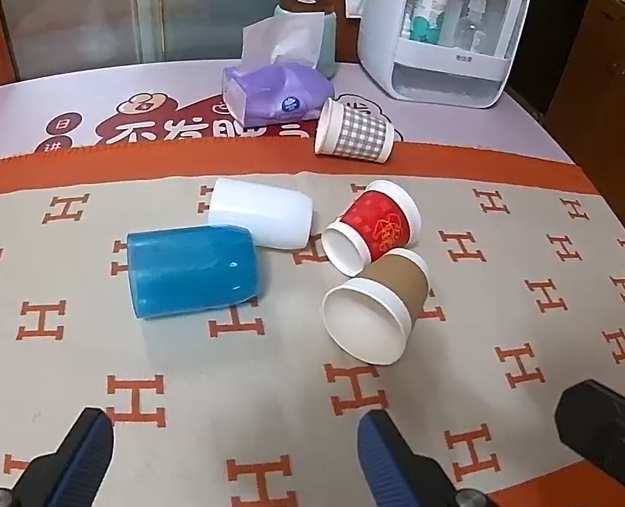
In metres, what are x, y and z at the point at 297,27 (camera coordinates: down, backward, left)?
(-0.317, -0.540, 0.009)

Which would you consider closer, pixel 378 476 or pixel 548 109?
pixel 378 476

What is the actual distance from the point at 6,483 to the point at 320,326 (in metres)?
0.30

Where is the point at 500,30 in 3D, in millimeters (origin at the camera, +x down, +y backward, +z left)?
(-398, -637, -348)

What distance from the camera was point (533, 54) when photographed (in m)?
2.47

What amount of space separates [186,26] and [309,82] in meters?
0.35

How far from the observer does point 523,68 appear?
8.656 ft

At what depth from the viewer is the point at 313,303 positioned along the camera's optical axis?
0.39 m

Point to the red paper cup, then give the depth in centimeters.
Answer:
[374,230], 39.1 centimeters

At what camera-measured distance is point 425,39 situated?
64.2 centimetres

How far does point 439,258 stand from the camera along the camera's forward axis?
46.2cm

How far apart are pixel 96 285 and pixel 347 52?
0.68 meters

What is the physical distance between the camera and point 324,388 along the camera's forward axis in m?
0.34

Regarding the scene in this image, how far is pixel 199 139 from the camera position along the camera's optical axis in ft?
1.79

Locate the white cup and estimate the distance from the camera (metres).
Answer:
(266, 213), 0.389 metres

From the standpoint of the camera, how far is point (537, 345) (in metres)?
0.41

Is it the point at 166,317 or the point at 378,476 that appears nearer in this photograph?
the point at 378,476

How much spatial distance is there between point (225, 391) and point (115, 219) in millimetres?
232

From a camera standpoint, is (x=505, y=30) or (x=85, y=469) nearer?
(x=85, y=469)
